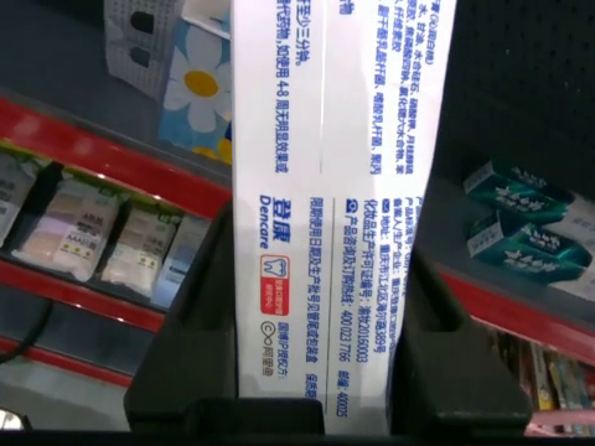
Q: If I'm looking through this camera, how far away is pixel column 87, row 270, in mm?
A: 692 millimeters
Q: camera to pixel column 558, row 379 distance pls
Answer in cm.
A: 100.3 centimeters
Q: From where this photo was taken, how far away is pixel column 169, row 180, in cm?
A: 39.1 centimeters
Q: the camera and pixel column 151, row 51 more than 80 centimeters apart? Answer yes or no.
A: no
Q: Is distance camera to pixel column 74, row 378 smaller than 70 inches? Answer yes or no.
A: yes
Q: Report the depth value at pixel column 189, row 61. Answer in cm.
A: 32.1 centimeters
